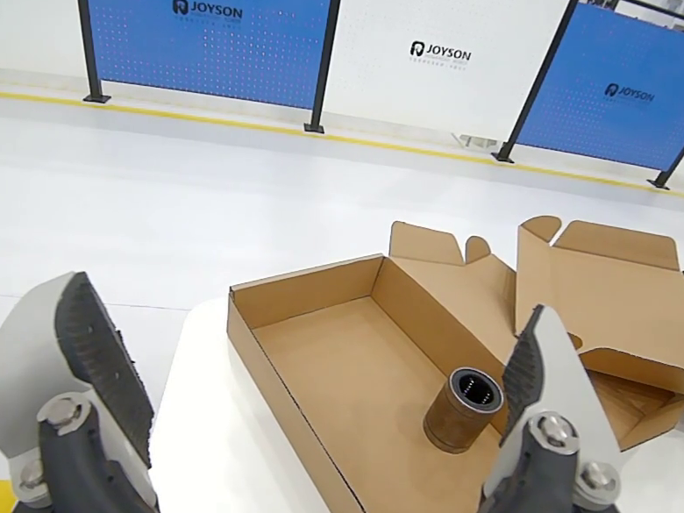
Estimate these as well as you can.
The upright dark cylinder bearing located at (463, 412) is at a depth of 365 millimeters.
The span of the upright dark cylinder bearing located at (463, 412) from edge to edge is 49 millimeters.
At full length, the upright dark cylinder bearing located at (463, 412) measures close to 84 millimeters.
